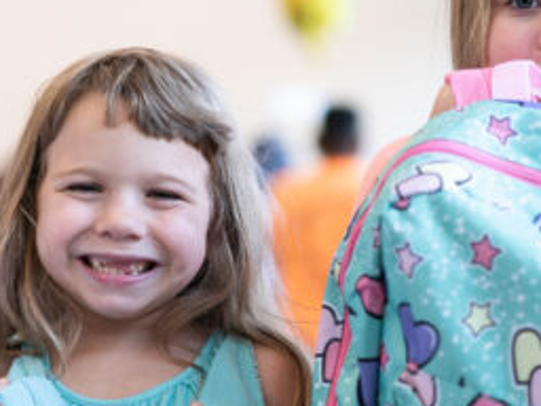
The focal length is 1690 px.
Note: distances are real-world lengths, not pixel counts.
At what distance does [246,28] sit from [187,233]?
7390 millimetres

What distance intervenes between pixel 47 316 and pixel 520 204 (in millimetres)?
464

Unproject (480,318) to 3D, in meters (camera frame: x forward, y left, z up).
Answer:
(1.13, -0.14, -0.08)

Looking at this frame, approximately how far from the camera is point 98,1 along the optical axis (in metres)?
8.76

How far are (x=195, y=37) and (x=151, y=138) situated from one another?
7369mm

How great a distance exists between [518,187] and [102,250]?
0.36 meters

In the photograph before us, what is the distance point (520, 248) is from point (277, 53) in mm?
7621

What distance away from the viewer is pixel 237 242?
144cm

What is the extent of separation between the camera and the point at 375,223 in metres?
1.19

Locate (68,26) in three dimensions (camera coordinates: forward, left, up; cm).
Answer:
(877, 104, 91)

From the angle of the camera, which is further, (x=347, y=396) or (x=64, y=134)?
(x=64, y=134)

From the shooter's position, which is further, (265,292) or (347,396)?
(265,292)

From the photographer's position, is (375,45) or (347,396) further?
(375,45)

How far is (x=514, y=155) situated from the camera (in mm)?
1198

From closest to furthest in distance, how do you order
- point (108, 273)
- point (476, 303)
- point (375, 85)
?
point (476, 303) < point (108, 273) < point (375, 85)

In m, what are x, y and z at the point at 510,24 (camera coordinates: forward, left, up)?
(1.38, -0.20, 0.15)

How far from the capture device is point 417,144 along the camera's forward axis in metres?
1.21

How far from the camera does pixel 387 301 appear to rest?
1179 mm

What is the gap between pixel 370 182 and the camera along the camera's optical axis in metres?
1.36

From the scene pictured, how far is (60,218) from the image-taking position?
1.37m

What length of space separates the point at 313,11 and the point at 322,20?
0.05 metres

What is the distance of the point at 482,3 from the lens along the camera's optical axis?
1416mm

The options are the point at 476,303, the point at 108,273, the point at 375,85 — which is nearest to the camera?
the point at 476,303
